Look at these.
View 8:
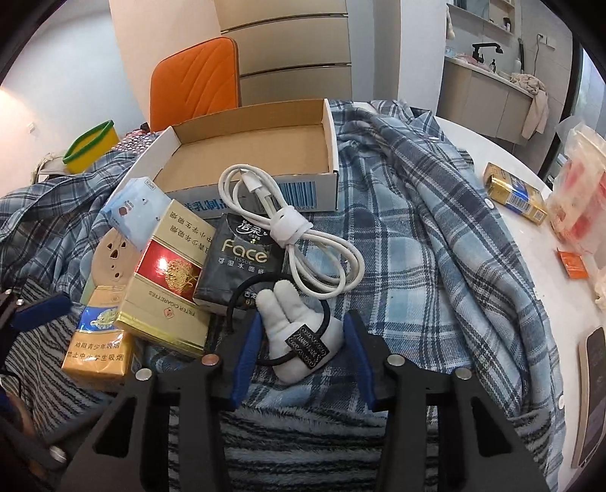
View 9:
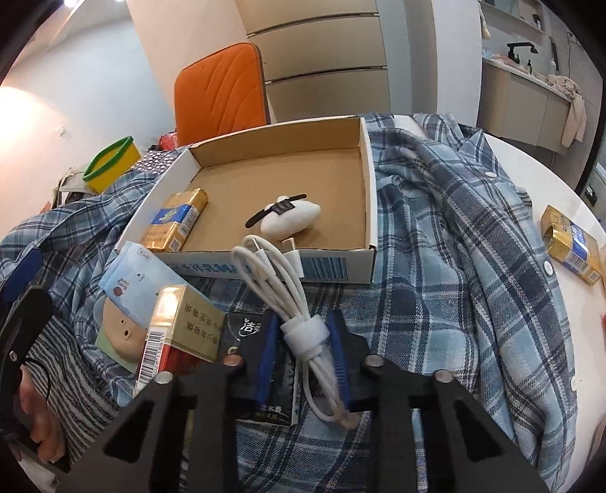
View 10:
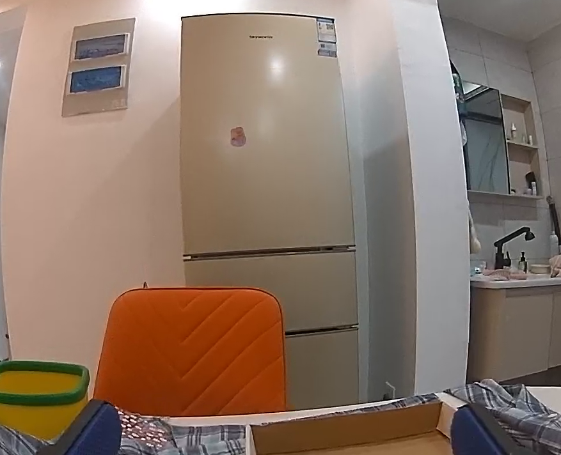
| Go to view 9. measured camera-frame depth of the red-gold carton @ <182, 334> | 4 inches. |
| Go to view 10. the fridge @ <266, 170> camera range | 46 inches. |
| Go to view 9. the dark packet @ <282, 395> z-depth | 4 inches. |
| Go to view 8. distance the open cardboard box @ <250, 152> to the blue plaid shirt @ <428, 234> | 9 inches. |
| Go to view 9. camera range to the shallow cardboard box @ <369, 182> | 6 inches. |
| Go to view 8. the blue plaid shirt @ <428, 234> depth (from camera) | 6 inches. |
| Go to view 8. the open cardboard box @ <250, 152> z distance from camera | 10 inches. |
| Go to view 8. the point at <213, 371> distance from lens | 3 inches. |
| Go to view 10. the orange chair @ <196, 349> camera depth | 24 inches. |
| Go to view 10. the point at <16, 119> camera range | 60 inches. |
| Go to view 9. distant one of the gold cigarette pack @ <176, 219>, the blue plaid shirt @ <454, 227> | The gold cigarette pack. |
